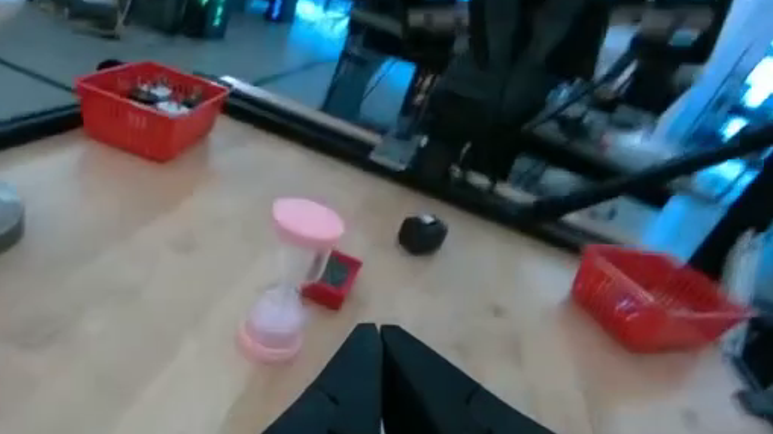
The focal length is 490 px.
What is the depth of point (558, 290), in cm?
53.1
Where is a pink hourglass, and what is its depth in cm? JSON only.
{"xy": [307, 222], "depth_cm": 28.2}
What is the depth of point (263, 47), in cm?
508.5
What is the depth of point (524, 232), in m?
0.64
